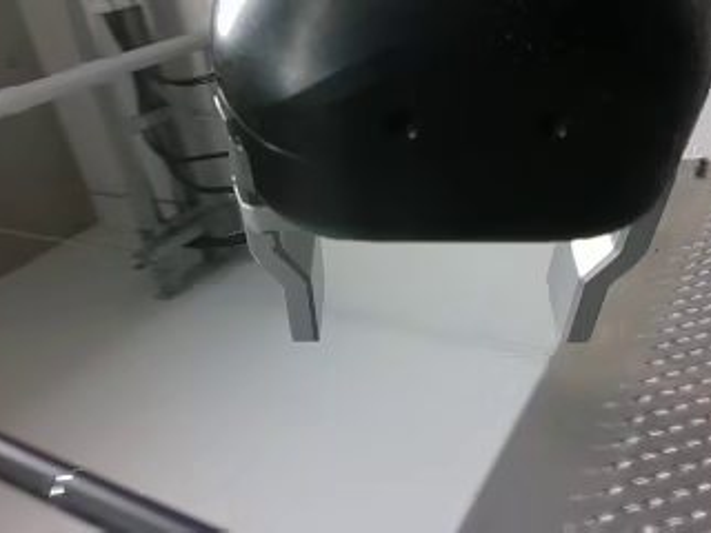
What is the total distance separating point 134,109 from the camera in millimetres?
1964

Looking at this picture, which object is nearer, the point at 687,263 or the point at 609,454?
the point at 609,454

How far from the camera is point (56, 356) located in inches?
74.41

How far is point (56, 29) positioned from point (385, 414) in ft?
5.264

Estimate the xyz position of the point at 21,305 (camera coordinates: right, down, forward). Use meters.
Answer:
(-1.056, 0.124, 2.194)

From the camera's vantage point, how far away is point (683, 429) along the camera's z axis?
0.379 m

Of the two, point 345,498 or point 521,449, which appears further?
point 345,498

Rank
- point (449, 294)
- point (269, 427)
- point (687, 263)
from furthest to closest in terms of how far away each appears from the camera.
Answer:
point (449, 294) → point (269, 427) → point (687, 263)

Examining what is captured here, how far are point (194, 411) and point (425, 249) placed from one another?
0.666 metres

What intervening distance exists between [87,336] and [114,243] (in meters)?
0.663

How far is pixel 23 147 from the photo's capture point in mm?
2420

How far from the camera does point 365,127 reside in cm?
8.2

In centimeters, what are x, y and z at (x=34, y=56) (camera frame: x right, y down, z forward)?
(-104.6, -68.5, 227.9)

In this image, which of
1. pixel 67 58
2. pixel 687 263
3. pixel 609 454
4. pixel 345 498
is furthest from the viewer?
pixel 67 58

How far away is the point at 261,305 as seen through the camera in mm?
1995

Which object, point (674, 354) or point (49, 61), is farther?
point (49, 61)

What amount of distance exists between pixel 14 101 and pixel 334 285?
864 mm

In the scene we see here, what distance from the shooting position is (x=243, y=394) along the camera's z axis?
1.627m

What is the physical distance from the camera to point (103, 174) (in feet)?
8.199

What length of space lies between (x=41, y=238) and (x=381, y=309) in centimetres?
141.2

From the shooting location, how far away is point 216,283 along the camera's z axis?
2155 millimetres

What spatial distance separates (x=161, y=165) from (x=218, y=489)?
1083 mm

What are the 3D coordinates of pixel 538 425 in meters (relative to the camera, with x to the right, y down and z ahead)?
(0.109, 0.095, 0.397)
